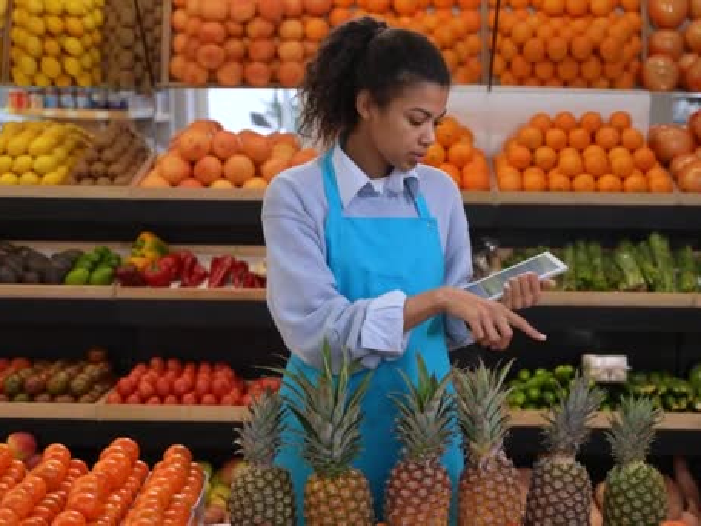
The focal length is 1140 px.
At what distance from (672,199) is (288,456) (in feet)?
9.33

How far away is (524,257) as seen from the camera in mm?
5072

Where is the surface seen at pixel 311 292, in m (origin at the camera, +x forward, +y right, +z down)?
(2.47, -0.08, 0.07)

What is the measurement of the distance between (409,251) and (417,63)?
0.44 meters

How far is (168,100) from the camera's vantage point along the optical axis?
5.44 meters

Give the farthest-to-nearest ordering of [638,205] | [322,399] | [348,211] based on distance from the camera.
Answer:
[638,205] > [348,211] > [322,399]

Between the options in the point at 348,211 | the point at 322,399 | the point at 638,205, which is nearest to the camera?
the point at 322,399

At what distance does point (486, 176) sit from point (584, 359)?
0.91 meters

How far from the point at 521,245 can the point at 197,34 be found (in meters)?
1.80

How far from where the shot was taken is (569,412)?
89.1 inches

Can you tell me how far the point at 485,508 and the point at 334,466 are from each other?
30 centimetres

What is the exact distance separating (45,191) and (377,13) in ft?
5.63

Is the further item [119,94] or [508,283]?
[119,94]

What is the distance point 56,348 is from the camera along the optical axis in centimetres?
542

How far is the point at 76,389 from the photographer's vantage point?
4921 mm

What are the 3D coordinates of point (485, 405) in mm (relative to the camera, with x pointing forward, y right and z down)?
(2188, 260, 275)

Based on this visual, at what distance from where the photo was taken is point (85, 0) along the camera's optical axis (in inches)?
212

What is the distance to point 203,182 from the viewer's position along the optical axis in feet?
16.6

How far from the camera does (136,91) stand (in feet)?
17.9

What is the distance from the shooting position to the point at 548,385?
16.2 ft

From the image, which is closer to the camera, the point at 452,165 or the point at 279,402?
the point at 279,402

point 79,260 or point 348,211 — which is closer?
point 348,211

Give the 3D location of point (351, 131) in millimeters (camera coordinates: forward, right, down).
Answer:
(2686, 2, -311)
